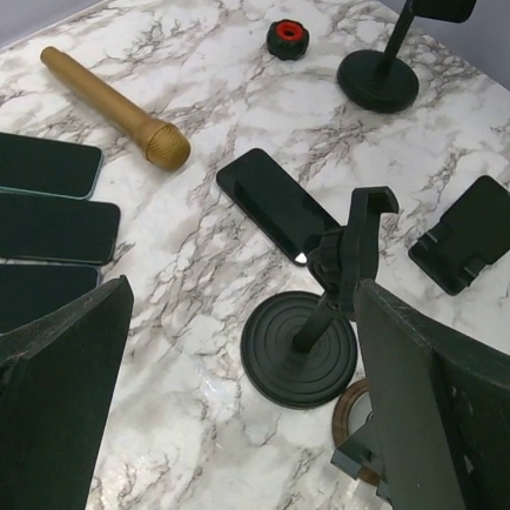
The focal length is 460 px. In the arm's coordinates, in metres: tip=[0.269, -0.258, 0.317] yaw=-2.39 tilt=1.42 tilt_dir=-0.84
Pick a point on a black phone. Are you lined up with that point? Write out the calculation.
Black phone: pixel (256, 183)
Where the gripper would land if it went straight down: (210, 430)
Gap right in the image ≈ 0.038 m
Gap up in the image ≈ 0.259 m
Image right, in the arm's axes = (cos(yaw), sin(yaw)) = (cos(-2.39), sin(-2.39)) = (-0.731, -0.683)
Image up, in the arm's axes = (-sin(yaw), cos(yaw)) = (0.683, -0.731)
Move = gap right * image right + gap up * image up = 0.038 * (-0.731, -0.683) + 0.259 * (0.683, -0.731) = (0.149, -0.215) m
Target = tip + move = (0.269, -0.258) + (0.149, -0.215) = (0.418, -0.473) m
Distance to move = sqrt(0.149^2 + (-0.215)^2) = 0.262 m
Lined up (within 0.02 m)? 0.262 >= 0.02, so no
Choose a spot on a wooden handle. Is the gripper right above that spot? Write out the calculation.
Wooden handle: pixel (162, 142)
Where the gripper would land if it went straight down: (210, 430)
Gap right in the image ≈ -0.067 m
Gap up in the image ≈ 0.276 m
Image right, in the arm's axes = (cos(yaw), sin(yaw)) = (cos(-2.39), sin(-2.39)) = (-0.731, -0.683)
Image up, in the arm's axes = (-sin(yaw), cos(yaw)) = (0.683, -0.731)
Move = gap right * image right + gap up * image up = -0.067 * (-0.731, -0.683) + 0.276 * (0.683, -0.731) = (0.237, -0.156) m
Target = tip + move = (0.269, -0.258) + (0.237, -0.156) = (0.506, -0.414) m
Distance to move = sqrt(0.237^2 + (-0.156)^2) = 0.284 m
Lined up (within 0.02 m)? 0.284 >= 0.02, so no
